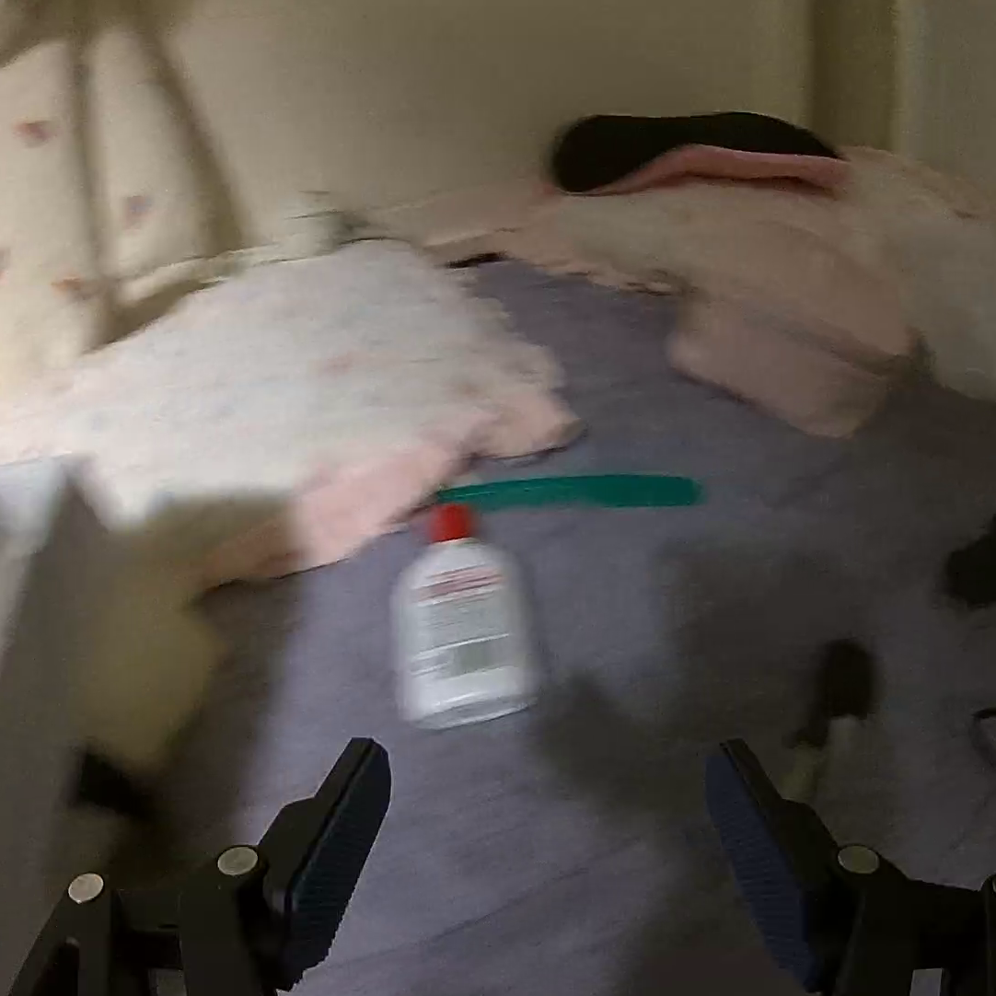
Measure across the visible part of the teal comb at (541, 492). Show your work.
True span ≈ 16.5 cm
Edge pixels: (439, 496), (703, 488)
Span in the image = √((703 − 439)² + (496 − 488)²) = 264 px
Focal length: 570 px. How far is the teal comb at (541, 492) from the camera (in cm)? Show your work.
Distance from the camera = focal length × true span ÷ span in the image = 570 × 16.5 ÷ 264 = 35.6 cm
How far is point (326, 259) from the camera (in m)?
0.414
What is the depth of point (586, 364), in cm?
44.5
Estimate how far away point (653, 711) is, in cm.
26.0
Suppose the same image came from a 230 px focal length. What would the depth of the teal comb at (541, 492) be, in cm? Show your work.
Distance from the camera = focal length × true span ÷ span in the image = 230 × 16.5 ÷ 264 = 14.4 cm
